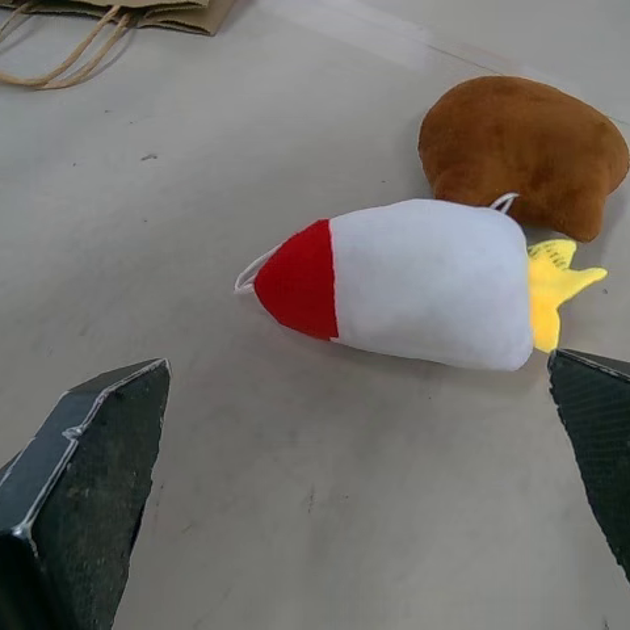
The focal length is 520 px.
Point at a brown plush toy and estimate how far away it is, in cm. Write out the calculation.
Location: (499, 134)
Endpoints: (423, 121), (621, 180)
Apparent size = √((621 − 423)² + (180 − 121)²) = 207 px
Physical size ≈ 9.8 cm
Depth = focal length × physical size ÷ apparent size = 520 × 9.8 ÷ 207 = 24.6 cm
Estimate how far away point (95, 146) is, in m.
0.28
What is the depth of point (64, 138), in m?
0.28
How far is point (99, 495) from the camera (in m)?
0.07
